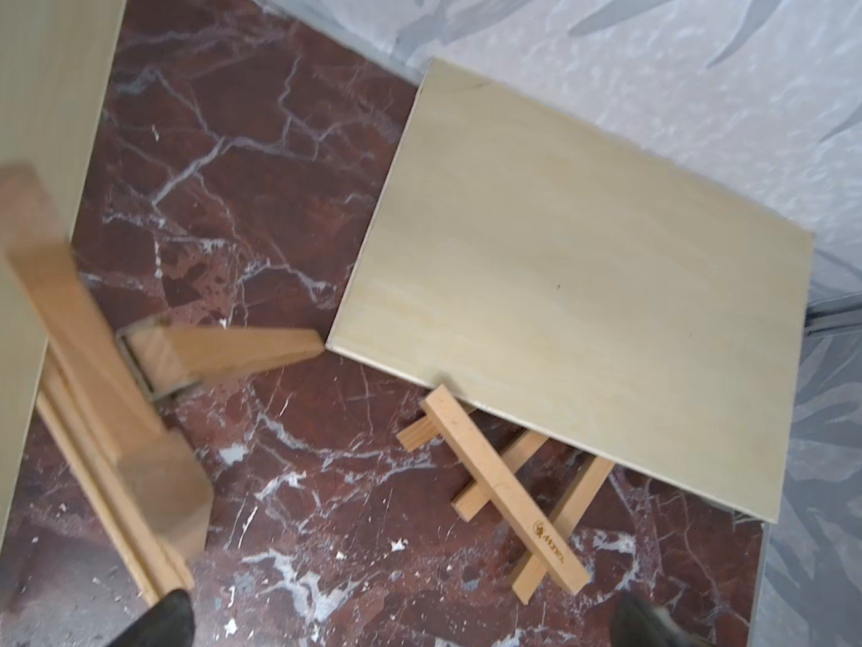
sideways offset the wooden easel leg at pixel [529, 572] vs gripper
For the wooden easel leg at pixel [529, 572]: 11.1 cm to the right.
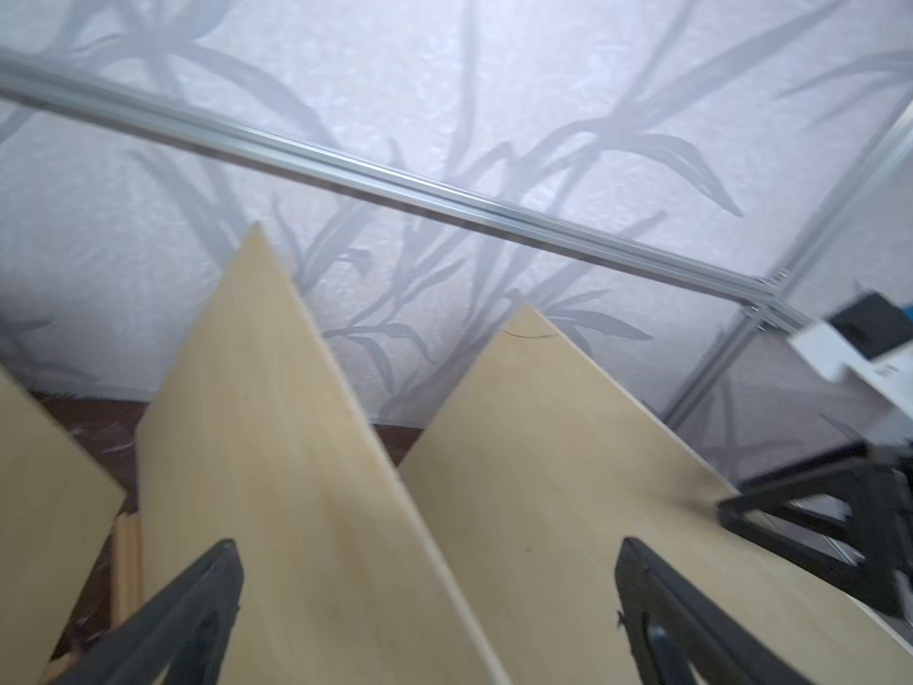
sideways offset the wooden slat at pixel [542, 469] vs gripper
For the wooden slat at pixel [542, 469]: 11.5 cm to the right.
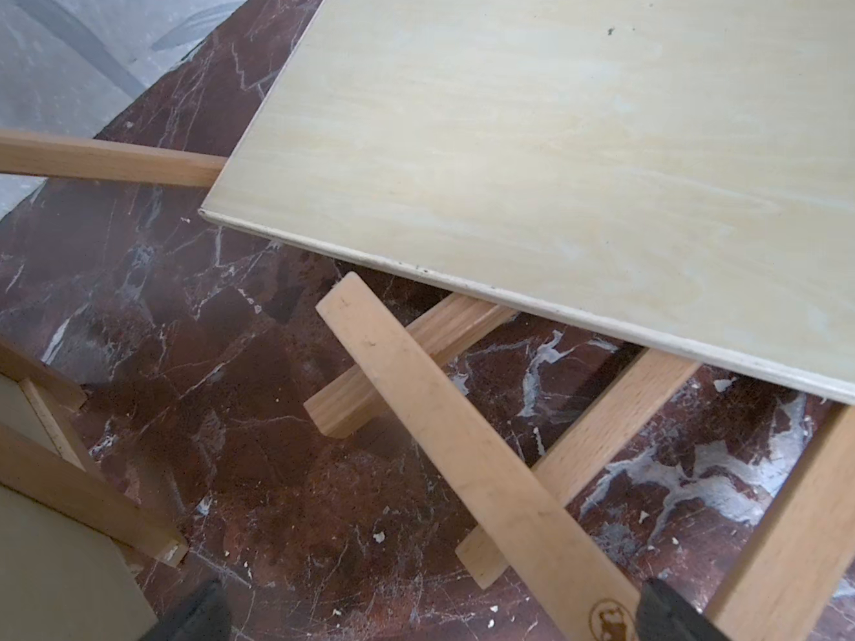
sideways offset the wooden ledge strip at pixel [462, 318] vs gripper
For the wooden ledge strip at pixel [462, 318]: 1.3 cm to the right.
